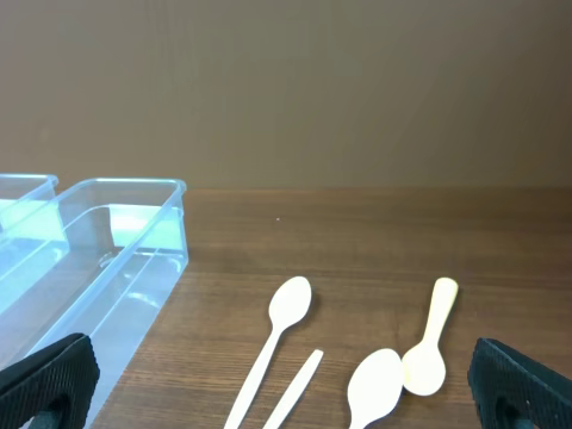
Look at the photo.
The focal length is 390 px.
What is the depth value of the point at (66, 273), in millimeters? 445
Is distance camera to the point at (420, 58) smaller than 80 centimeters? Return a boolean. true
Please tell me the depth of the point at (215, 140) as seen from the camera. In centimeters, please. 60.7
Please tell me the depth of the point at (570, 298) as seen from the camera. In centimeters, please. 38.2
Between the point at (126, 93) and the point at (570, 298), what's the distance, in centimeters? 62.0
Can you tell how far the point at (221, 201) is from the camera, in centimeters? 60.4
